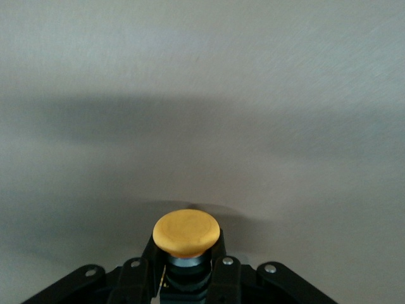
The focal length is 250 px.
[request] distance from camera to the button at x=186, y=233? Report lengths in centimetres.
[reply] Estimated at 14.3 centimetres.
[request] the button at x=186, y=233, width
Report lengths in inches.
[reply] Maybe 1.6 inches.
